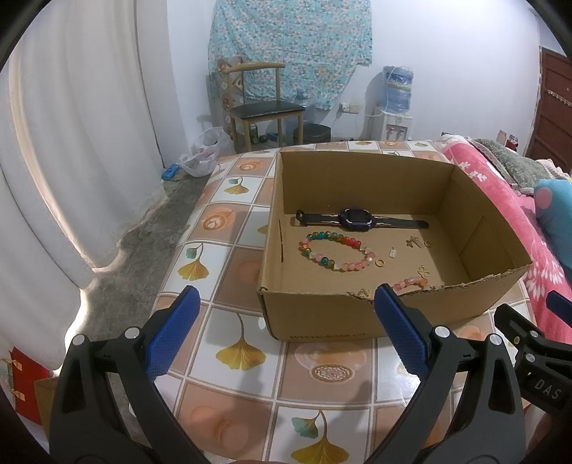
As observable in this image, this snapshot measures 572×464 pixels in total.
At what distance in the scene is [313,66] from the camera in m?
1.389

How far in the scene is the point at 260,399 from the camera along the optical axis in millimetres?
163

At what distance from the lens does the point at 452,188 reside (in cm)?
29.0

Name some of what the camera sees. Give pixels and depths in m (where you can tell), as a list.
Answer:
- dark watch [361, 218]: 0.324 m
- beaded bracelet [338, 250]
- cardboard box [321, 321]: 0.163 m

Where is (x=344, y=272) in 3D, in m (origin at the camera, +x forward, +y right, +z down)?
(0.270, 0.073, 0.058)

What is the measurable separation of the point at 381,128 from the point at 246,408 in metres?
1.826

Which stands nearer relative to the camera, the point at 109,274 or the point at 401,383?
the point at 401,383

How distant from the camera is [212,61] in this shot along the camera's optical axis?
136.2cm

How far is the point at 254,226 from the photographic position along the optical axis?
1.128ft

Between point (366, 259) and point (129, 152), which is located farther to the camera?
point (129, 152)

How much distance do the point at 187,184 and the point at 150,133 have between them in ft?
1.608

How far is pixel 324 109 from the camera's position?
5.263 ft

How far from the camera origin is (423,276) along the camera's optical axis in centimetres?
25.6

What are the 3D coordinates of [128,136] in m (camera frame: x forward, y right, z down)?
(0.998, -0.976, -0.555)

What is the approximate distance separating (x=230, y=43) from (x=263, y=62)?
49.2cm

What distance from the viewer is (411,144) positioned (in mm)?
563

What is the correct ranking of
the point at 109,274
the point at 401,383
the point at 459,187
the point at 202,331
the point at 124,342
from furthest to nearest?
the point at 109,274 > the point at 459,187 > the point at 202,331 > the point at 401,383 > the point at 124,342

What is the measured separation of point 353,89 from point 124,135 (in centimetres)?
170.5
